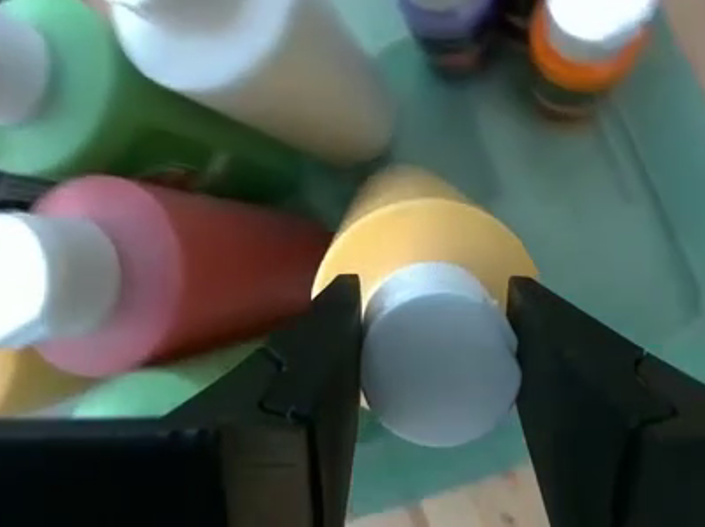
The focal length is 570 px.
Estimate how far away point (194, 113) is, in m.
0.175
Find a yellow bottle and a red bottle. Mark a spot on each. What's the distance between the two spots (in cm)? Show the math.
Yellow bottle: at (449, 394), depth ≈ 9.3 cm
Red bottle: at (129, 278), depth ≈ 13.3 cm
Gap in the image plane ≈ 7.2 cm
Depth gap = 13.3 - 9.3 = 4.0 cm
Straight-line distance = sqrt(gap in the image plane^2 + depth gap^2) = sqrt(7.2^2 + 4.0^2) = 8.2 cm
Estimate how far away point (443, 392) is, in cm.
9.3
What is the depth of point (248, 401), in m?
0.062
